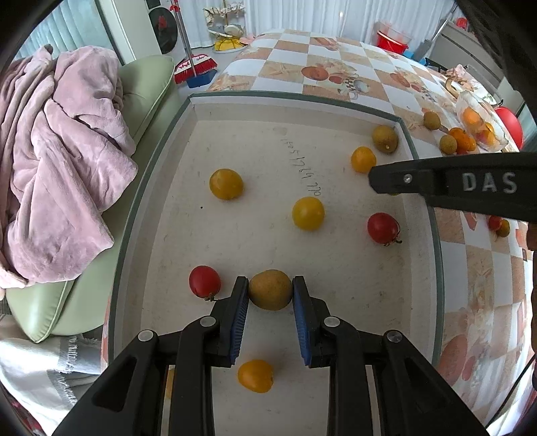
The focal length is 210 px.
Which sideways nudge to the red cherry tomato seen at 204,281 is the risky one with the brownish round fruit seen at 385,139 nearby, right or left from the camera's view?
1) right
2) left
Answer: 1
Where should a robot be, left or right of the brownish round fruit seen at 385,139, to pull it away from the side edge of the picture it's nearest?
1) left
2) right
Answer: 1
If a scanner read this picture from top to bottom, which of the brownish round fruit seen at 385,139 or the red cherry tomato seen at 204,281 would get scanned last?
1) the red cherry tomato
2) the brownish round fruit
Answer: 1
